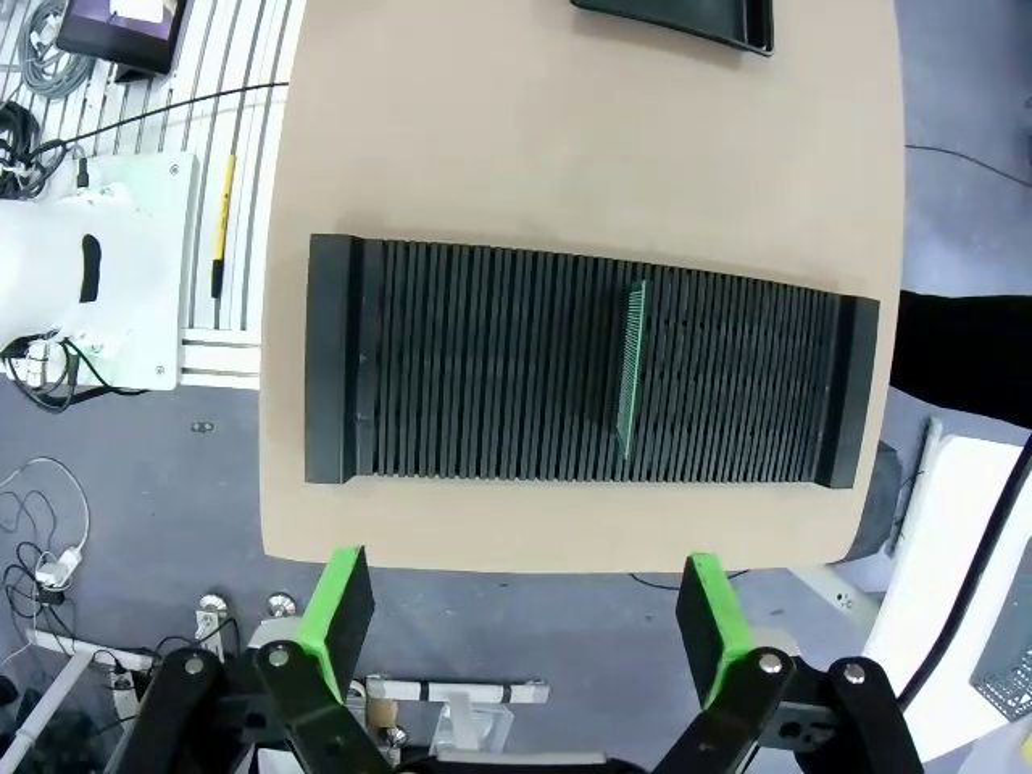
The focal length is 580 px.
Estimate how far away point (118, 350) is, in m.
0.50
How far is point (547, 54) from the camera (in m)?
0.41
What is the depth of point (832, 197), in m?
0.47
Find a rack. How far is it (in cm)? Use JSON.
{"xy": [486, 363], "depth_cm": 43.2}
